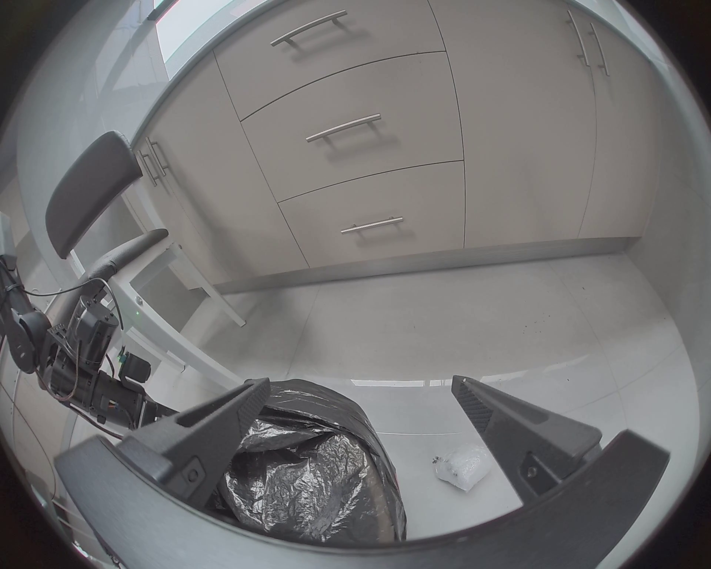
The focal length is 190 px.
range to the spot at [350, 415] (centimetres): 14.4
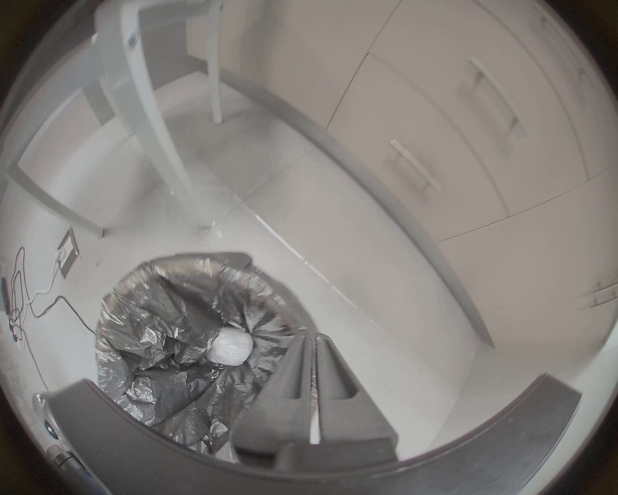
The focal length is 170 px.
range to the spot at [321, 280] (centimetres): 41.6
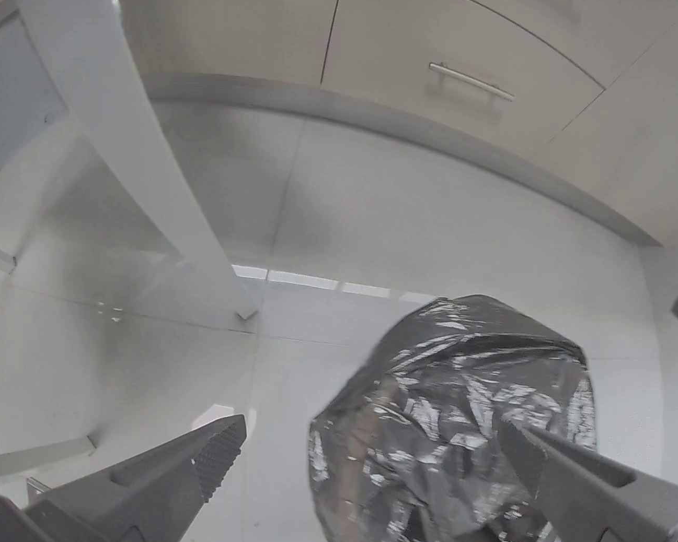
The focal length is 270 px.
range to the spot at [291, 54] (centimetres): 37.5
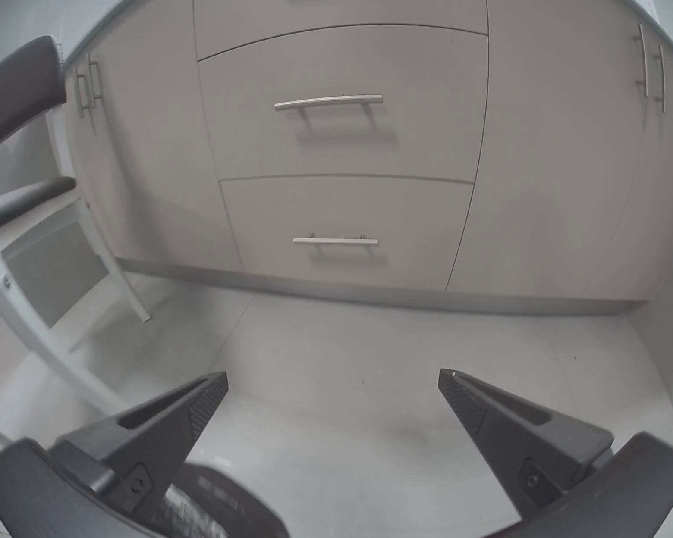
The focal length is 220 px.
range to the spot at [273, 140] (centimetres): 32.4
